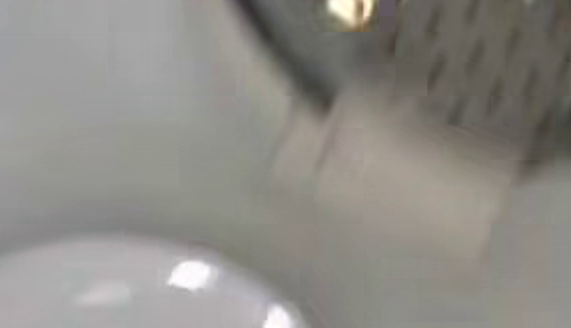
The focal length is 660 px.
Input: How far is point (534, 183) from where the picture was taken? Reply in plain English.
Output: I'd estimate 19.8 inches.
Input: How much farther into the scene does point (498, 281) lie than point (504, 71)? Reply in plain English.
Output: Roughly 5.9 inches farther from the camera.
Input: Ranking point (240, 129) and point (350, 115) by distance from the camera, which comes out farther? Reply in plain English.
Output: Point (240, 129) lies farther out.
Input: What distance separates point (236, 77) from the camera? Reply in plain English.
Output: The camera is 17.9 inches from point (236, 77).
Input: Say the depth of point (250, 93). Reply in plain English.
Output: I'd say 17.9 inches.
